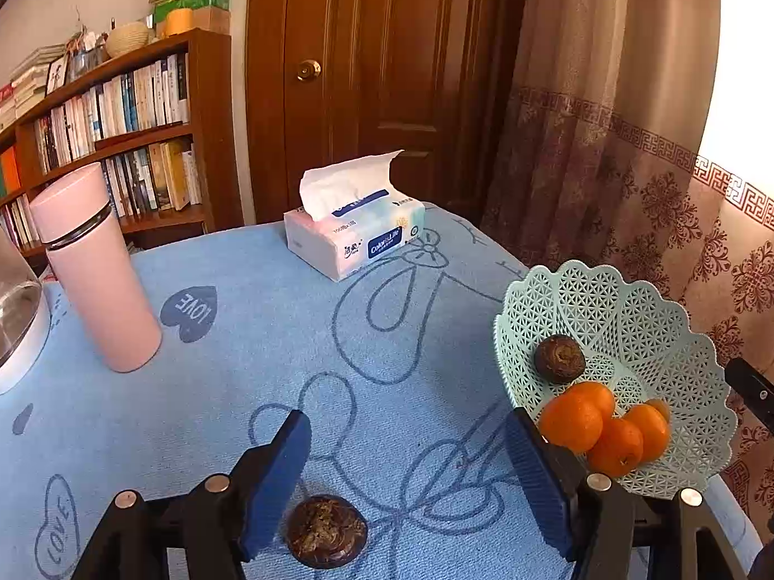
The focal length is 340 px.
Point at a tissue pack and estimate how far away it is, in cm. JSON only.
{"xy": [362, 231], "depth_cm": 31.4}
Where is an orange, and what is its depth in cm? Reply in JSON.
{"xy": [617, 453], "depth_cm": 17.0}
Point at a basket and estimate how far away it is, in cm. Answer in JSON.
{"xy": [639, 345], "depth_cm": 26.7}
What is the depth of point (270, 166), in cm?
96.5
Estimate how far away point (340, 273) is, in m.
0.315
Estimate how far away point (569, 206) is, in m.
0.699
